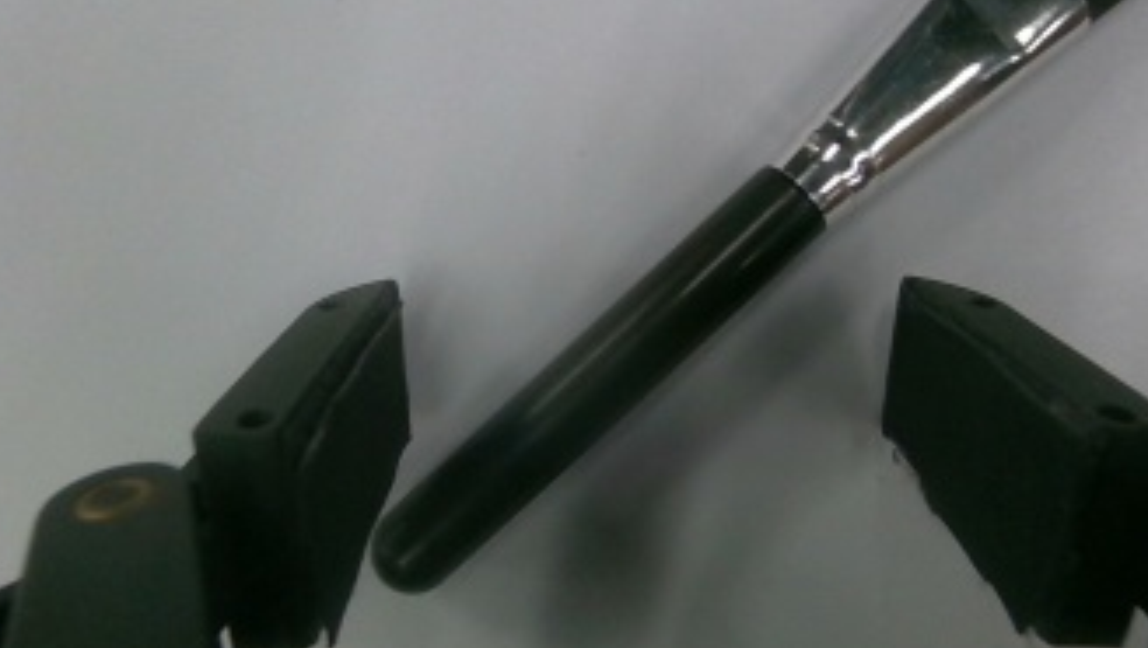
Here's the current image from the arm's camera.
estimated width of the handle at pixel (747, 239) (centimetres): 1.0
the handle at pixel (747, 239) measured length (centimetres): 7.1
